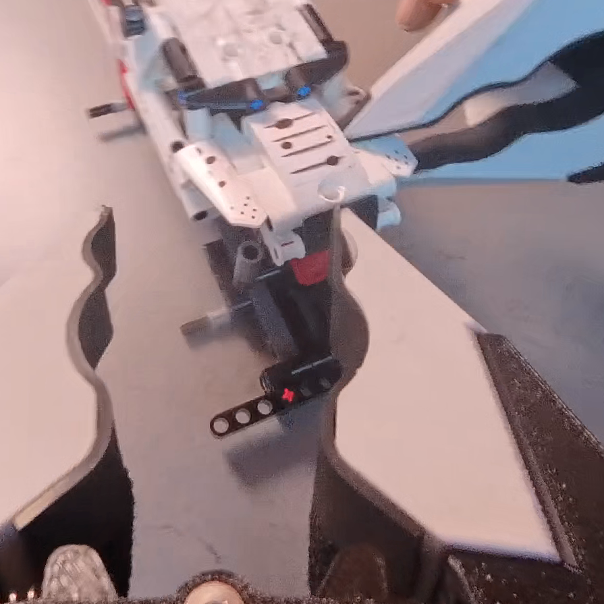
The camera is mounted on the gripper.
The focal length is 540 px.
The spot at pixel (25,75) — depth? Reply in plain English.
Answer: From the viewpoint of this photo, the spot at pixel (25,75) is 0.254 m away.
depth check: the spot at pixel (565,389) vs the spot at pixel (501,144), which is farther
Reply in plain English.
Answer: Measured from the camera, the farther of the spot at pixel (565,389) and the spot at pixel (501,144) is the spot at pixel (565,389).
What depth does the camera see the spot at pixel (526,405) at? Reply in plain English.
Answer: Seen from the camera, the spot at pixel (526,405) lies at a depth of 0.087 m.
